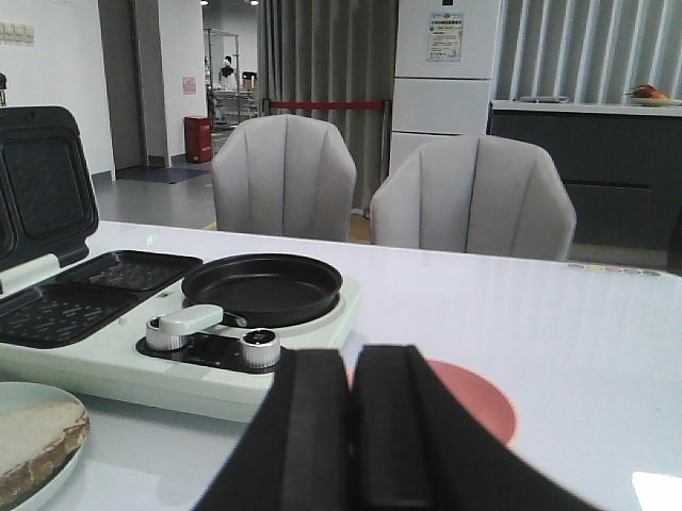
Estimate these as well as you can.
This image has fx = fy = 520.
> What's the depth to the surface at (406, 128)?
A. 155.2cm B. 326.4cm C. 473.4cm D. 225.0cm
B.
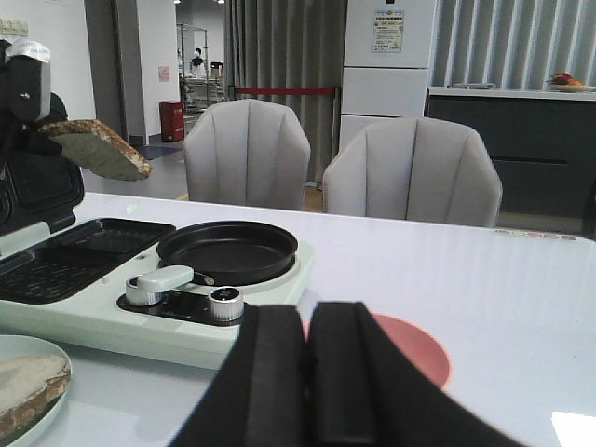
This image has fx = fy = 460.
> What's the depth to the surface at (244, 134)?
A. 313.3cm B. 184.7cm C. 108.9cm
B.
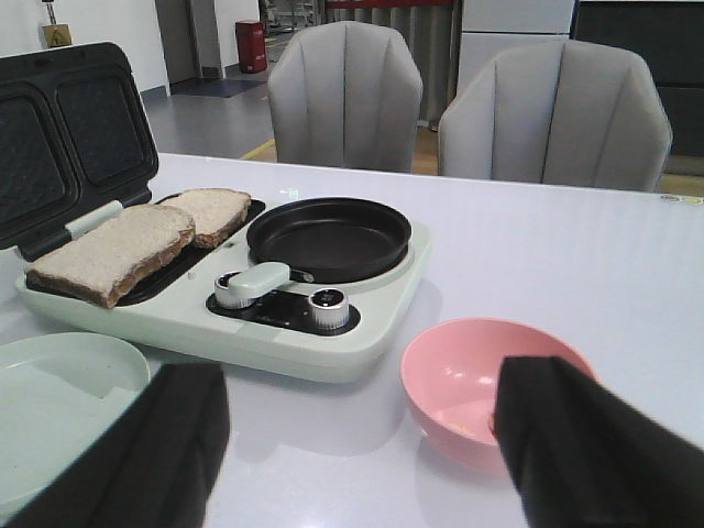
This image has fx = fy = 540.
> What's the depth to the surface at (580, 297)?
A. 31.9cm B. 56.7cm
B.
